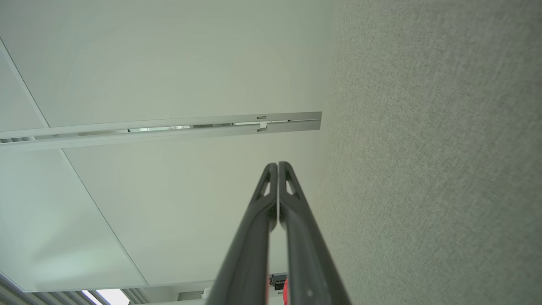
Find which of the spot at pixel (x=149, y=203) and the spot at pixel (x=412, y=108) lies farther from the camera. Tell me briefly. The spot at pixel (x=149, y=203).
Camera-to-spot at pixel (x=364, y=76) range? Tell me briefly. It's 9.5 inches away.
I want the one farther from the camera, the spot at pixel (x=107, y=244) or the spot at pixel (x=437, y=159). Tell me briefly. The spot at pixel (x=107, y=244) is the farther one.
Quick one: depth of the spot at pixel (x=85, y=23)? Tell me briefly. 22.9 inches from the camera.
Estimate how far the spot at pixel (x=365, y=119) lies from the spot at pixel (x=364, y=76) in the physical scene. Tell me briefly. Around 2.0 inches, point to point.
Tell me the distance from the viewpoint to the spot at pixel (x=365, y=119). Tell me briefly. About 9.5 inches from the camera.
